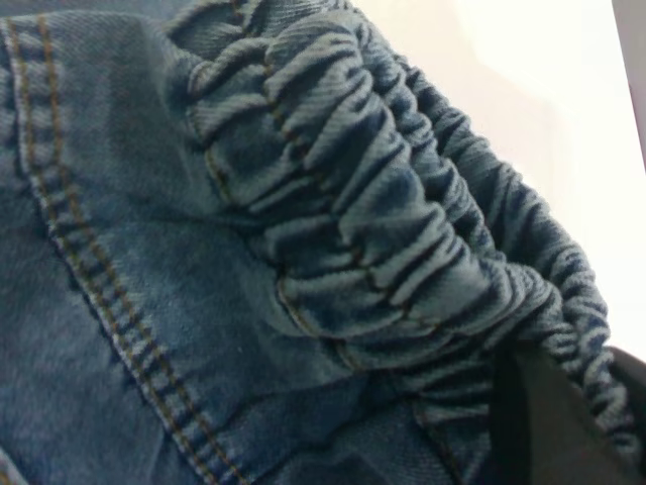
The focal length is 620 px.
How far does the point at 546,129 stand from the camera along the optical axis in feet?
1.389

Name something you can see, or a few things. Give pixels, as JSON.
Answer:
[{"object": "gathered waistband", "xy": [404, 202]}]

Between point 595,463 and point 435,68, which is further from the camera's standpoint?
point 435,68

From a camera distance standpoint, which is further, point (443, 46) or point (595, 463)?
point (443, 46)

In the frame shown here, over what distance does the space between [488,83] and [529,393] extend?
0.314 metres

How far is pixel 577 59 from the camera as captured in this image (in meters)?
0.476

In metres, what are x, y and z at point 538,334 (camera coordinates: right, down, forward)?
(0.039, 0.016, 0.115)

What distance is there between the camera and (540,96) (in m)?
0.424

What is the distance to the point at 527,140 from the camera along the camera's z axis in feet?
1.323

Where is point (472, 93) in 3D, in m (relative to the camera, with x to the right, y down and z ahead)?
(0.085, -0.093, 0.369)

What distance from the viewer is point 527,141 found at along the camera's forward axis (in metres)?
0.403

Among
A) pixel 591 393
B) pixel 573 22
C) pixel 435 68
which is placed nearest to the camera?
pixel 591 393

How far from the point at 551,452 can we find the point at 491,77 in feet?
1.103

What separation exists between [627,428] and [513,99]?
0.332 meters

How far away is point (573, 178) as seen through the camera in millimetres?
439

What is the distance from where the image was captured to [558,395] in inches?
3.97

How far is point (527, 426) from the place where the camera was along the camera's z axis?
93mm
